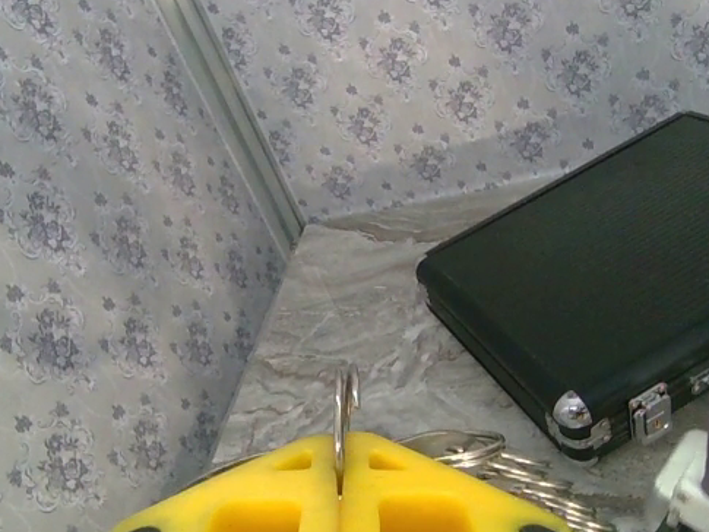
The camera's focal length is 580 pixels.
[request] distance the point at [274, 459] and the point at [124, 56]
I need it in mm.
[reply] approx. 536 mm
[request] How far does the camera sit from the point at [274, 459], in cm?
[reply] approx. 8.1 cm
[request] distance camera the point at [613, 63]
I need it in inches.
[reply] approx. 22.6 in
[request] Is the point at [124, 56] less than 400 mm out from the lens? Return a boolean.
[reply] false
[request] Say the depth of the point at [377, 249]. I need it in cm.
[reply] approx. 64.3 cm
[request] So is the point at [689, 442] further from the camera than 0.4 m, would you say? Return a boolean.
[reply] false
